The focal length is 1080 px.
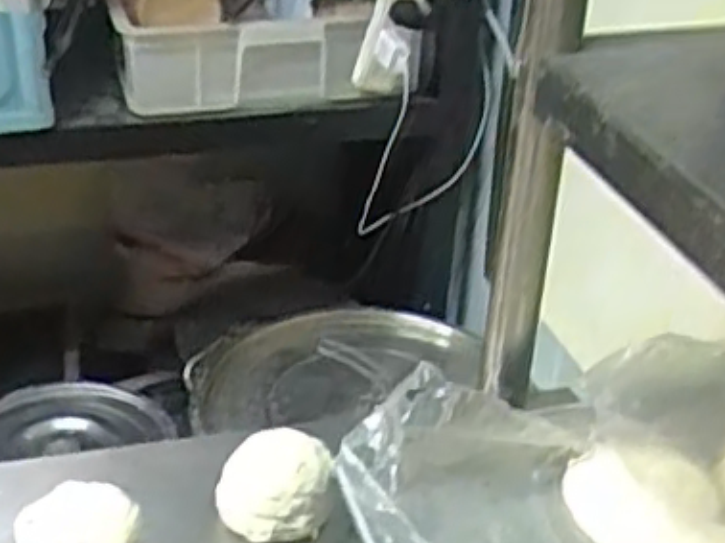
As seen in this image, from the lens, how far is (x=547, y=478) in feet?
2.577

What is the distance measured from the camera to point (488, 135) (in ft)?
4.387

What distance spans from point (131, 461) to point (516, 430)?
27.6 centimetres

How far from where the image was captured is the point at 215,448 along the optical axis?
764 mm

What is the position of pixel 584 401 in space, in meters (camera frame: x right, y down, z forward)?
(0.156, 0.092, 0.768)

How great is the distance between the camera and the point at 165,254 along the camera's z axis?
198.2cm

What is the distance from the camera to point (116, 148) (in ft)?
4.645

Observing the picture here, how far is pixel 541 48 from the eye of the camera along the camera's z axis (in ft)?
2.225

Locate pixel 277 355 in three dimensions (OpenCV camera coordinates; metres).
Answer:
(-0.126, 0.125, 1.582)

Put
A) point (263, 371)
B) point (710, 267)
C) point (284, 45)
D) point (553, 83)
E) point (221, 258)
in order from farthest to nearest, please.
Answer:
point (221, 258) → point (263, 371) → point (284, 45) → point (553, 83) → point (710, 267)

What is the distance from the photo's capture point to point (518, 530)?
2.403 feet

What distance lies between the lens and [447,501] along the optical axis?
2.351 feet

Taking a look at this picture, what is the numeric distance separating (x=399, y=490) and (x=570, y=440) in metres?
0.140

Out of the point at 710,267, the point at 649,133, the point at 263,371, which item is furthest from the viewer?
the point at 263,371

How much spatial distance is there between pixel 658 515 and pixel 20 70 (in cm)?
99.4

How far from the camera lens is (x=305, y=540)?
0.712 m

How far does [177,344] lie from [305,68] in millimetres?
657

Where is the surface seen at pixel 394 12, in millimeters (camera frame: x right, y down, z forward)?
(38, -319, 1350)

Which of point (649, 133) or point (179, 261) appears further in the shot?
point (179, 261)

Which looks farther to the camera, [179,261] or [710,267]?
[179,261]

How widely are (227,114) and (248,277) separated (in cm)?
48.0

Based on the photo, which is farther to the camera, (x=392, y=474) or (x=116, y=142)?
(x=116, y=142)

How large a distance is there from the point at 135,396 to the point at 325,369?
0.990 feet
